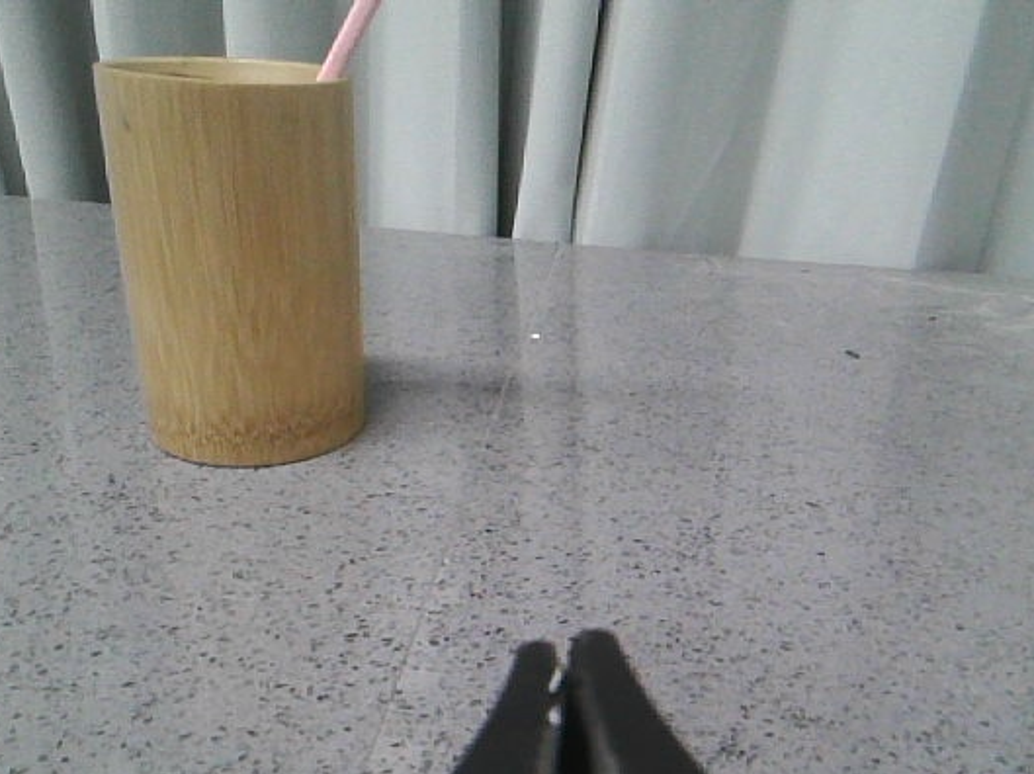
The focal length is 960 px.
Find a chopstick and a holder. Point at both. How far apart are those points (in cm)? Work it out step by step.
Chopstick: pixel (346, 36), depth ≈ 31.3 cm
Holder: pixel (237, 260), depth ≈ 30.6 cm
Difference in the image plane ≈ 8.1 cm
Depth difference = 31.3 - 30.6 = 0.7 cm
Straight-line distance = √(difference in the image plane² + depth difference²) = √(8.1² + 0.7²) = 8.1 cm
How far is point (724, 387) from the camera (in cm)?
44.2
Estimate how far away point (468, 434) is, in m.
0.38
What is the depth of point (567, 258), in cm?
62.7
